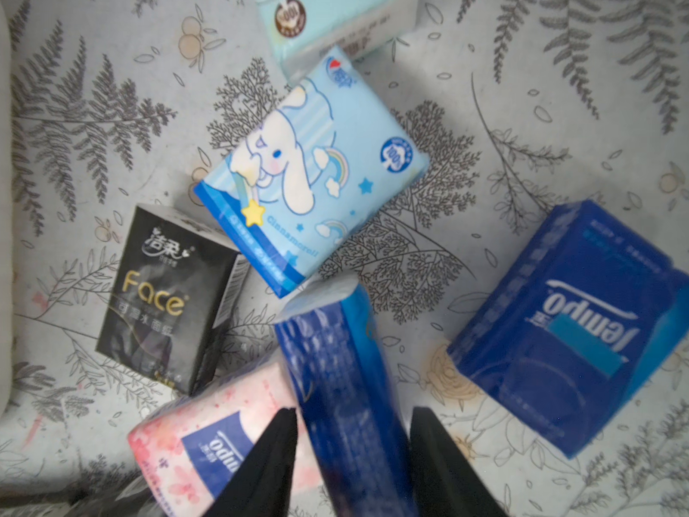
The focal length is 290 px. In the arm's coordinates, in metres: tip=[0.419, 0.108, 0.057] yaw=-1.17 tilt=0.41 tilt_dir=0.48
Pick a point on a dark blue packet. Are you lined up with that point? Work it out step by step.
Dark blue packet: pixel (338, 357)
Spot straight below the gripper: (355, 424)
Error right in the picture ≈ -0.004 m
Error up in the picture ≈ 0.026 m
Picture right, in the arm's axes = (cos(yaw), sin(yaw)) = (cos(-1.17), sin(-1.17)) = (0.390, -0.921)
Picture up, in the arm's axes = (-sin(yaw), cos(yaw)) = (0.921, 0.390)
Move = error right × picture right + error up × picture up = -0.004 × (0.390, -0.921) + 0.026 × (0.921, 0.390) = (0.022, 0.014) m
Target = tip + move = (0.419, 0.108) + (0.022, 0.014) = (0.441, 0.122) m
Length of the move = √(0.022² + 0.014²) = 0.026 m
Lined up (within 0.02 m)? 0.026 ≥ 0.02, so no
